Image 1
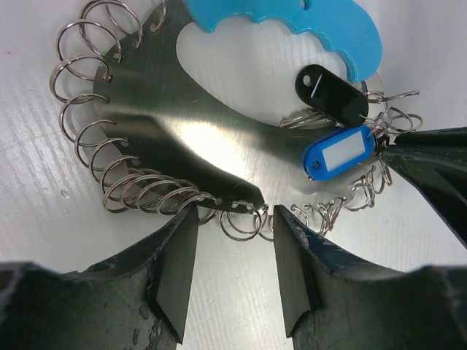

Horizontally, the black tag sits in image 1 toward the right.
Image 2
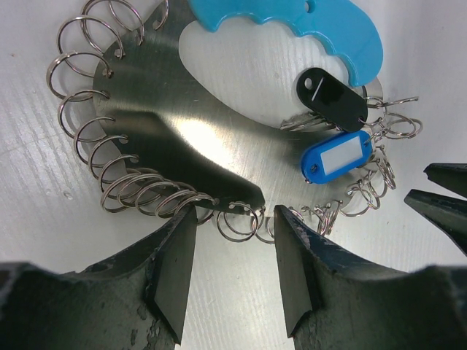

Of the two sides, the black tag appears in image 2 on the right.
